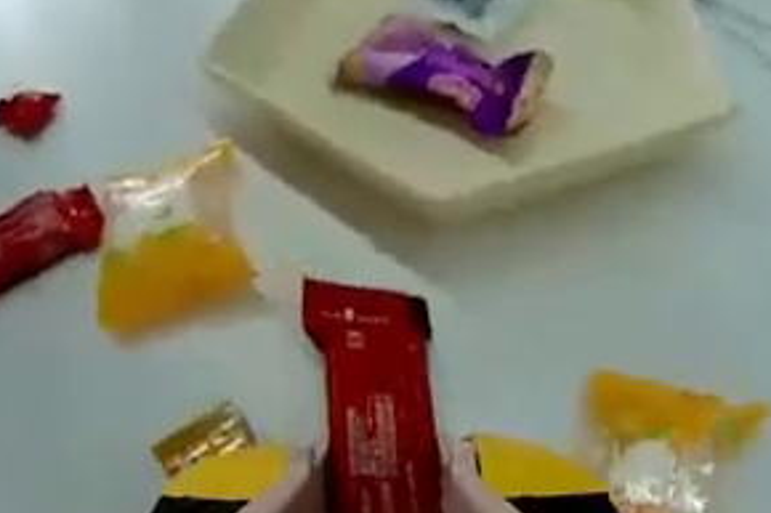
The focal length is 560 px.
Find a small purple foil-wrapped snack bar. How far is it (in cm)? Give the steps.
Position in the image: (413, 57)
Edges: (353, 52), (538, 100)
Span in the image = sqrt((538 - 353)**2 + (100 - 52)**2) = 191 px
Actual span ~ 7.5 cm
Distance = focal length * actual span / span in the image = 560 * 7.5 / 191 = 22.0 cm
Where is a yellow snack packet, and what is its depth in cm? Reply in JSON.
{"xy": [176, 261], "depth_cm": 16.0}
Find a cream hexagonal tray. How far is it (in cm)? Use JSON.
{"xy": [636, 83], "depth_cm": 21.9}
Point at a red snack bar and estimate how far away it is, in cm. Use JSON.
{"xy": [51, 227], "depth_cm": 17.8}
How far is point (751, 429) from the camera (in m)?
0.115
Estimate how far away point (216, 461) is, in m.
0.091
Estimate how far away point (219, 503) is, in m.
0.076
